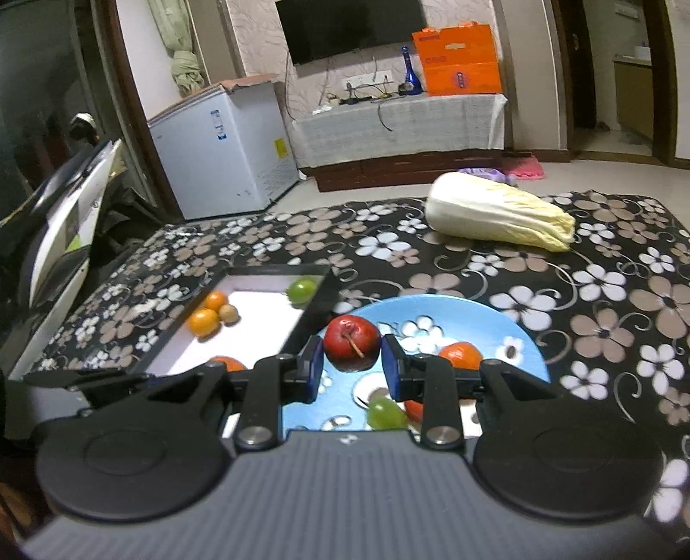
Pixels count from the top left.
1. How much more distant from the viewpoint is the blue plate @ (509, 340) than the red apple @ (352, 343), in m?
Behind the red apple @ (352, 343), at a greater camera distance, sits the blue plate @ (509, 340), by 0.10 m.
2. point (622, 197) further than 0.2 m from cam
yes
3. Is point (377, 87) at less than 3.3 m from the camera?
yes
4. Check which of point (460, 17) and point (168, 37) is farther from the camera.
Of the pair point (460, 17) and point (168, 37), the one farther out is point (168, 37).
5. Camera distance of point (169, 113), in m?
The camera sees point (169, 113) at a depth of 1.74 m.
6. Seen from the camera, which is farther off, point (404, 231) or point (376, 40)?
Between point (404, 231) and point (376, 40), the one lying at greater depth is point (376, 40).
